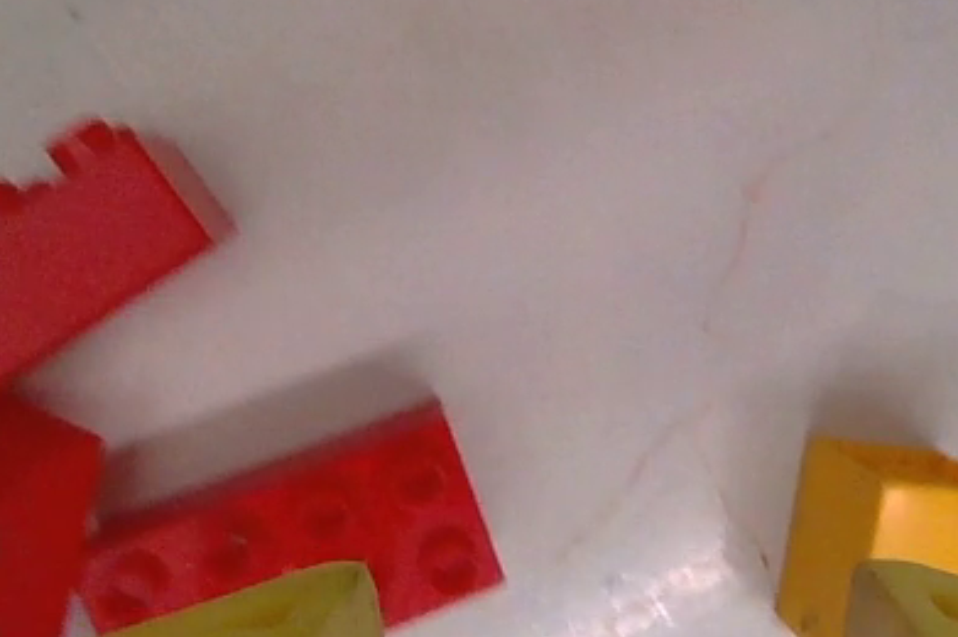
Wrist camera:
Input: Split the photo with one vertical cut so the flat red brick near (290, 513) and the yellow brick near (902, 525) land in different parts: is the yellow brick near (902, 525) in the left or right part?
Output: right
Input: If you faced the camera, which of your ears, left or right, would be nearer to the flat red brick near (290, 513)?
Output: right
